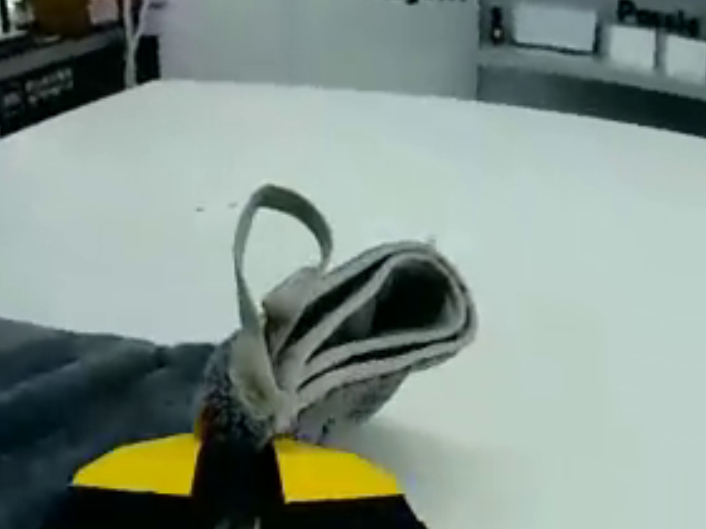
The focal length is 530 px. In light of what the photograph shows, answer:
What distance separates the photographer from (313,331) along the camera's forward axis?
0.410ft

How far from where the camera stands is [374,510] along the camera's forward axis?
87 millimetres

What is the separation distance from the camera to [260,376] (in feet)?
0.363

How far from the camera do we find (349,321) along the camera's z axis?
0.426 feet

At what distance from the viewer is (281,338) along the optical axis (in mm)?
120

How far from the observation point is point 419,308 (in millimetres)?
141

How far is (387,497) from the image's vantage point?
91mm

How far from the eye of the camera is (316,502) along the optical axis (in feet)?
0.290
